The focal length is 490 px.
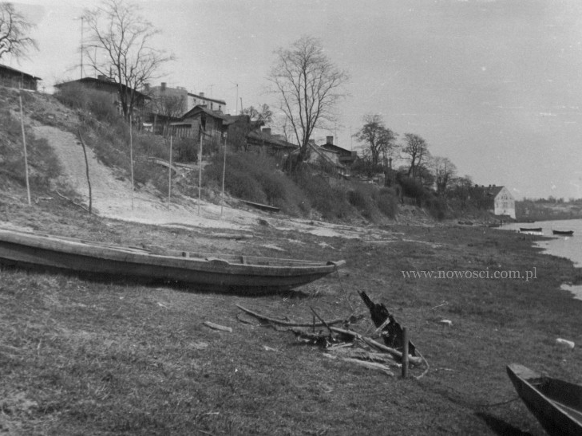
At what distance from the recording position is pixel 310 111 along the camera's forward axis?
182 feet

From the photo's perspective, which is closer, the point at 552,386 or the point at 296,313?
the point at 552,386

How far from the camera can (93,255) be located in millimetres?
9076

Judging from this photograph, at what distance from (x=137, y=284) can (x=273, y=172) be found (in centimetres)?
3852

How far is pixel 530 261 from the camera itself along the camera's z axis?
88.8 ft

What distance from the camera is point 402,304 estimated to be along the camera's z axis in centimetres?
1379

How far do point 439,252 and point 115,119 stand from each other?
26.0 meters

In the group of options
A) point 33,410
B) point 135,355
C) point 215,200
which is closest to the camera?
point 33,410

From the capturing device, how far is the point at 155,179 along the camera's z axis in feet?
105

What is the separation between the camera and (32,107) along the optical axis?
32146 mm

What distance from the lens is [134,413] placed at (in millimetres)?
4675

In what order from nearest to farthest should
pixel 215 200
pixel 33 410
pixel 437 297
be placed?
pixel 33 410 < pixel 437 297 < pixel 215 200

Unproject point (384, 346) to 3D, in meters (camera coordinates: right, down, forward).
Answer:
(1.54, 2.12, 8.10)

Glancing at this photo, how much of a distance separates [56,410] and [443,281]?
15835mm

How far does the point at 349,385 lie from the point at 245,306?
4.14 metres

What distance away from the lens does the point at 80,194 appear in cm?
2455

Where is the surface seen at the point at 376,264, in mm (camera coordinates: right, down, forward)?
(3624, 1963, 20801)

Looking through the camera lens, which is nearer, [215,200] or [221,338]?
[221,338]

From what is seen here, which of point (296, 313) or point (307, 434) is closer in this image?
point (307, 434)

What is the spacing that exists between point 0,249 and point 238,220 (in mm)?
21601

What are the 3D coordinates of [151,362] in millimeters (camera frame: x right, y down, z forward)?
(-1721, 1781, 6080)

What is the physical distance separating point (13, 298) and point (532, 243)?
44.0m

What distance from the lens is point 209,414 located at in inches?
199
